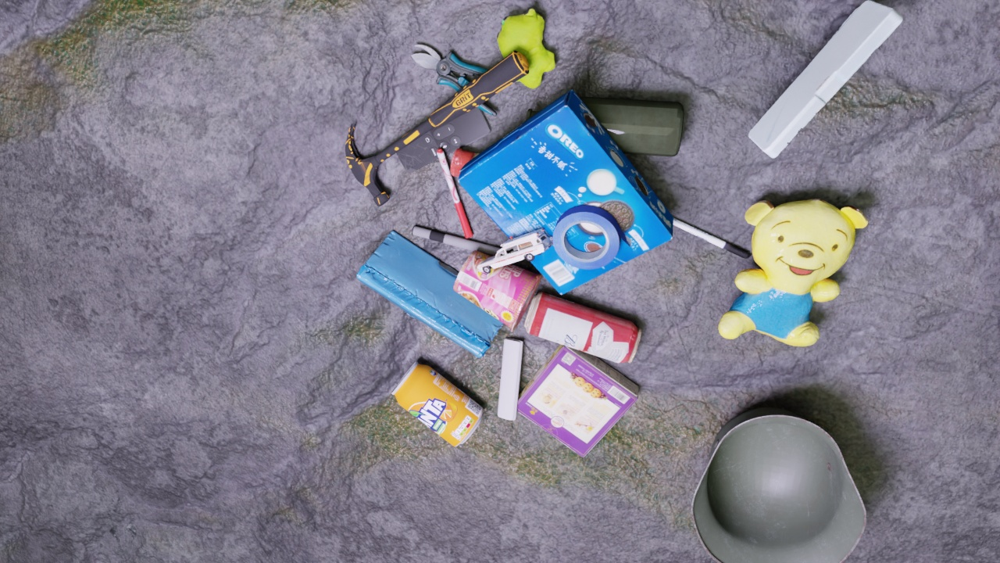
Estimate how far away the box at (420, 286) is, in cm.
112.1
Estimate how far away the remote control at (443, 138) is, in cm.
105.5
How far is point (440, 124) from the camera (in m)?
1.000
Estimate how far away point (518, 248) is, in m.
0.983
